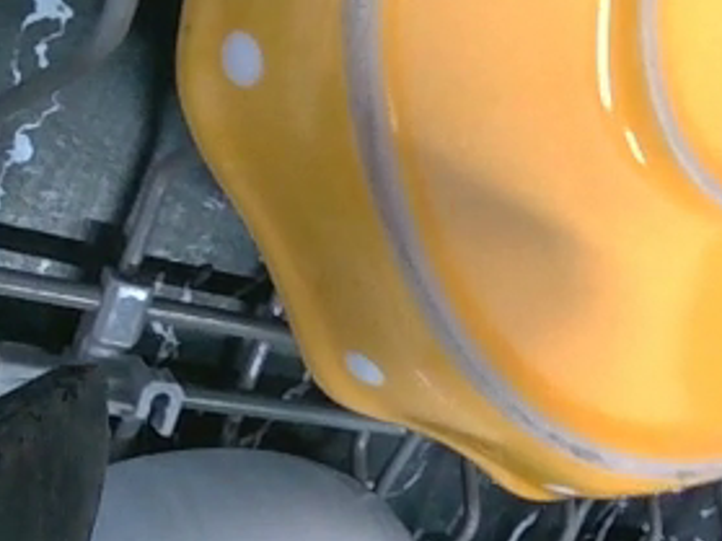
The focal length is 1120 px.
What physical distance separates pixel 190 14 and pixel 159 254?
0.059 m

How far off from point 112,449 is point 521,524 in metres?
0.109

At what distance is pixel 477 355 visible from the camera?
0.157 meters

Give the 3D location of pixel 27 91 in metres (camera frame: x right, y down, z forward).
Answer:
(-0.051, -0.027, 0.176)

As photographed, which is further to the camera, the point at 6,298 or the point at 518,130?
the point at 6,298

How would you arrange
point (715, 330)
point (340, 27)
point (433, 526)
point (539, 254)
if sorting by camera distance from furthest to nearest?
point (433, 526), point (715, 330), point (539, 254), point (340, 27)

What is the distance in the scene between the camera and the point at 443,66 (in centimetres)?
14.2

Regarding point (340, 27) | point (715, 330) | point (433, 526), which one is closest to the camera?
point (340, 27)

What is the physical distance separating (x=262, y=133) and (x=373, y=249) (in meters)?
0.021

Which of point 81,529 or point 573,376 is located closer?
point 81,529

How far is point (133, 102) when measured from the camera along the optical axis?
185 millimetres

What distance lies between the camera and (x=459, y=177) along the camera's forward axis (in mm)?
148

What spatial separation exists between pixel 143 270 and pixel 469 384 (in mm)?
67

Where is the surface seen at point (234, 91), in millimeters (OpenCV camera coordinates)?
(-16, -23, 146)

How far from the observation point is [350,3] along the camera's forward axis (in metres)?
0.133

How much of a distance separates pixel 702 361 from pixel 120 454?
0.104 meters

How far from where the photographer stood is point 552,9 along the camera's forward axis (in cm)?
14.7

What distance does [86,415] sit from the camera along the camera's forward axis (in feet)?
0.484

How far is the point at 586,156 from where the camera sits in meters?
0.158

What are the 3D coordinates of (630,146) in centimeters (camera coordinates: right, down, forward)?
(4.0, -1.8, 16.2)

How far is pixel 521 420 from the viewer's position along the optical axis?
16.5 centimetres

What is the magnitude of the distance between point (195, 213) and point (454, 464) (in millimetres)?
90
